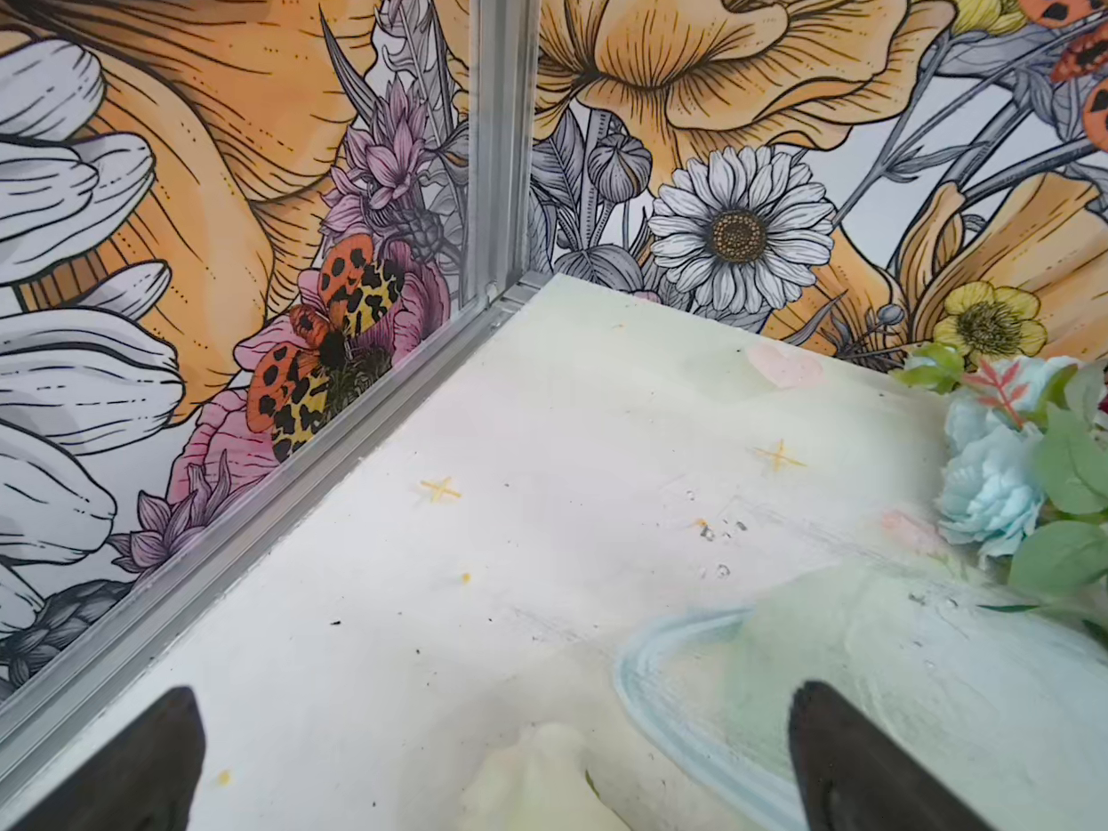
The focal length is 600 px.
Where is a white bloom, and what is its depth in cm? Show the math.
Position in the image: (739, 221)
Edges: (653, 230), (831, 230)
Apparent size = 831 - 653 = 178 px
True size ~ 11.9 cm
Distance from the camera = focal length * true size / apparent size = 600 * 11.9 / 178 = 40.1 cm
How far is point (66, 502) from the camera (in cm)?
26.8
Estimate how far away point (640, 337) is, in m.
0.427
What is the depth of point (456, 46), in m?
0.412
